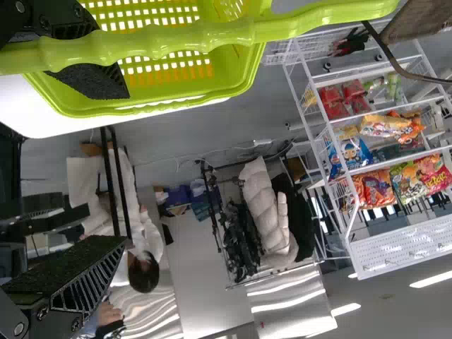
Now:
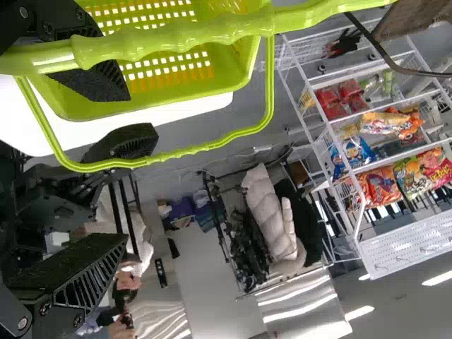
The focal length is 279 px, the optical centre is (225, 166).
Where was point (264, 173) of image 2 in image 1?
[262, 167]
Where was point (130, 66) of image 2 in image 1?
[129, 60]
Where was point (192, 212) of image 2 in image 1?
[188, 200]
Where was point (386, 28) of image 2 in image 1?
[394, 31]
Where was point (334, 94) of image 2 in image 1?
[337, 94]
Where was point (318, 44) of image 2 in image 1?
[325, 42]
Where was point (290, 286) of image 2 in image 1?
[280, 279]
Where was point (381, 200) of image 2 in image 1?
[375, 202]
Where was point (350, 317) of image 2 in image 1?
[336, 313]
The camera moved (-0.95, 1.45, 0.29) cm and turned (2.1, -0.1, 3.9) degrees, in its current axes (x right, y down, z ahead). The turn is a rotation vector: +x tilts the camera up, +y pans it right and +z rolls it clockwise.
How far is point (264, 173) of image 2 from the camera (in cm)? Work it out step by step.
Same point in image 1: (262, 167)
Lens distortion: small
Corrected for the turn = (262, 167) rotated by (-2.1, 0.1, -3.9) degrees = (263, 175)
Shift in y = 175 − 173 = 2 px, too small to triangulate
Depth ≈ 346.1 cm
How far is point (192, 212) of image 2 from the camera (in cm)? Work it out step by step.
Same point in image 1: (188, 200)
Lens distortion: small
Corrected for the turn = (188, 200) rotated by (-2.1, 0.1, -3.9) degrees = (191, 213)
Shift in x = 191 − 192 = -1 px, too small to triangulate
Depth ≈ 417.2 cm
